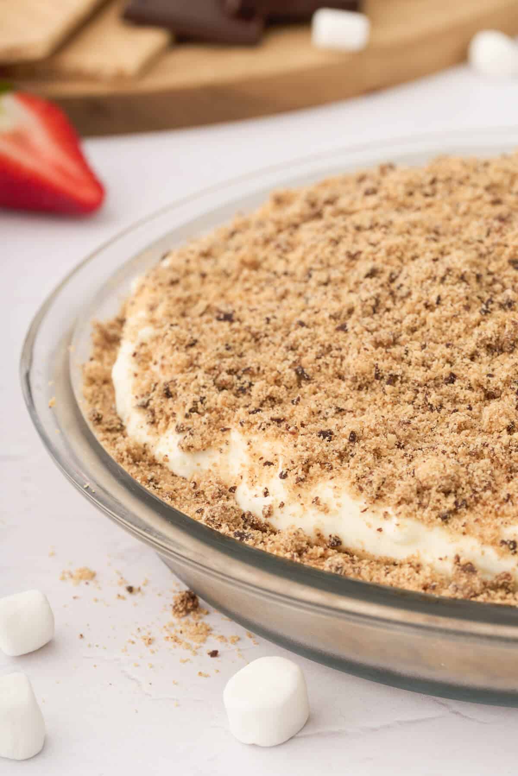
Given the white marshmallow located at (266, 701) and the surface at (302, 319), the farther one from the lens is the surface at (302, 319).
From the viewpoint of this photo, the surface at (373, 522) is 24.1 cm away.
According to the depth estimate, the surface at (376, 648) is 23.5 cm from the camera.
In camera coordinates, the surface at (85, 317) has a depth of 30.8 cm.
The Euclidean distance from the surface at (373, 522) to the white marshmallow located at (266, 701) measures 3.4 cm.
